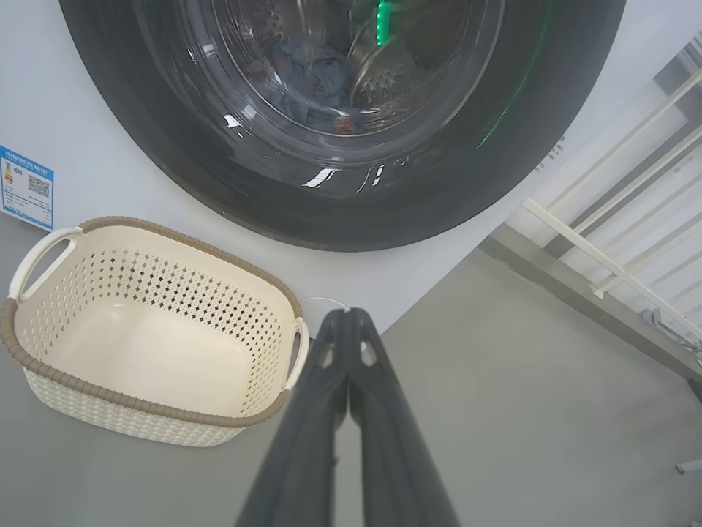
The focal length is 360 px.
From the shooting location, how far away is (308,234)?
43.0 cm

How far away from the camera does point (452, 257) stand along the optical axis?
0.49 m

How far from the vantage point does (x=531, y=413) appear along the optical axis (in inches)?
33.97

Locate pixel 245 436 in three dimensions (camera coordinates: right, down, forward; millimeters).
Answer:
(-143, 235, 492)

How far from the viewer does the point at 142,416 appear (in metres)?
0.35

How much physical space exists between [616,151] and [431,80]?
1273 mm

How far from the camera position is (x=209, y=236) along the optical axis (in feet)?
1.61

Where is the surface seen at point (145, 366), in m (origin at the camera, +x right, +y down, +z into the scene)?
(-0.278, 0.139, 0.486)

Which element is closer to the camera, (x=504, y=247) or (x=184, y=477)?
(x=184, y=477)

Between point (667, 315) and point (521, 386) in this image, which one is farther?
point (667, 315)

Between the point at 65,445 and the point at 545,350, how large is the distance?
1179mm

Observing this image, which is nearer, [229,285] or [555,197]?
[229,285]

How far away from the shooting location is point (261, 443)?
496mm

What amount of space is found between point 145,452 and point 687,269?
72.91 inches

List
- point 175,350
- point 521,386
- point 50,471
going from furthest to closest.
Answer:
1. point 521,386
2. point 175,350
3. point 50,471

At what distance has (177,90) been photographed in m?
0.34

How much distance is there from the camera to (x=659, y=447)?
3.497ft

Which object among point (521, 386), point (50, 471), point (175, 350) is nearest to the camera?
point (50, 471)

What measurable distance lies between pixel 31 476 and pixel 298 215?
38.4cm

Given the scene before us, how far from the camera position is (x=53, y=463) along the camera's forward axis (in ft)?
1.22

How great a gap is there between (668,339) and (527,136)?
1.82 meters

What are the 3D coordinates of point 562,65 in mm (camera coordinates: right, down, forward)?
(185, -173, 300)

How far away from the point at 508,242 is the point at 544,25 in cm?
122.4
